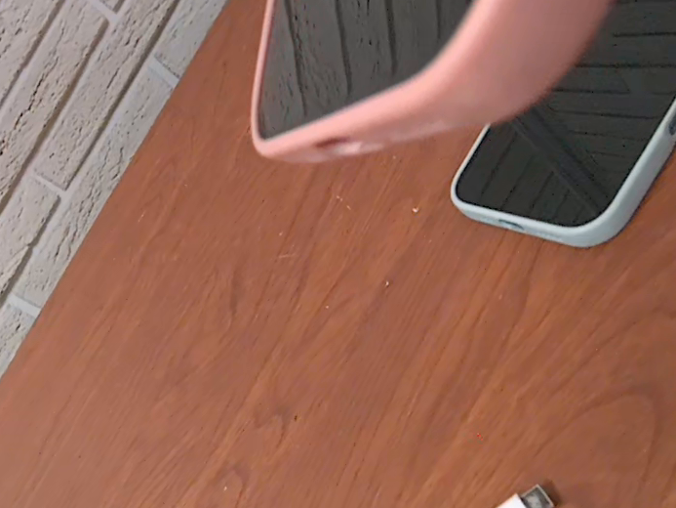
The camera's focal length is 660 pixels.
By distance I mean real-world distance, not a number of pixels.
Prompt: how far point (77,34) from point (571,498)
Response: approx 56 centimetres

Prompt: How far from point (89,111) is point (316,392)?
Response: 44 centimetres or so.

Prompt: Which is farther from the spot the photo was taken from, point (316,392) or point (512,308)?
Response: Point (316,392) lies farther out.

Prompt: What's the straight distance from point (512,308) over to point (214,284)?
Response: Around 20 centimetres, point to point.

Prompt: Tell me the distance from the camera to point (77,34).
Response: Estimated at 60 centimetres.

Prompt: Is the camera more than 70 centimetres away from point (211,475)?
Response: No.

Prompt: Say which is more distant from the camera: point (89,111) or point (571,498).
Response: Point (89,111) is deeper.

